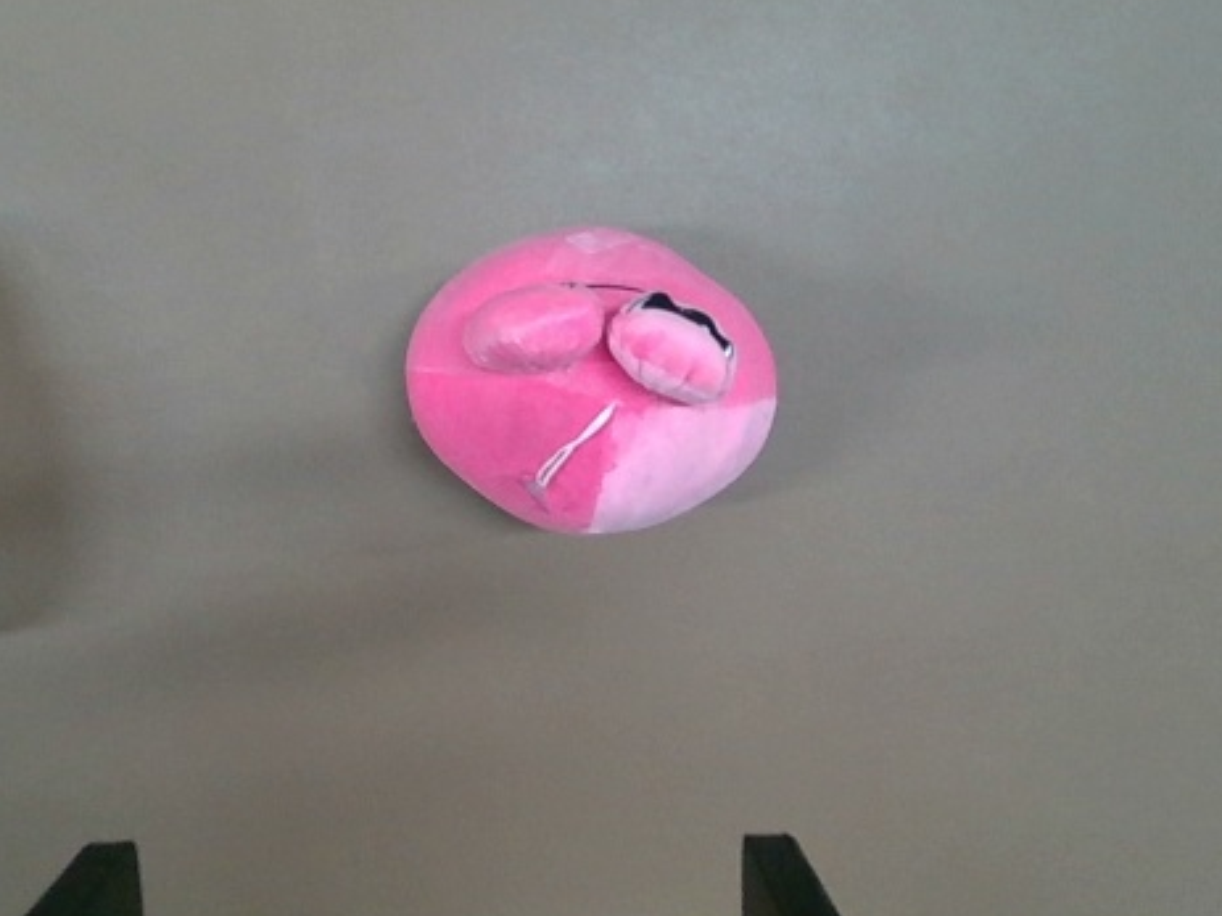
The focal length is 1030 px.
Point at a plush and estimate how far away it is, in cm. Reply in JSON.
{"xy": [589, 376], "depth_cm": 44.9}
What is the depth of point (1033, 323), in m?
0.578
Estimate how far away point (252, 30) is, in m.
0.567
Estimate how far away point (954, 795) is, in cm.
64.5
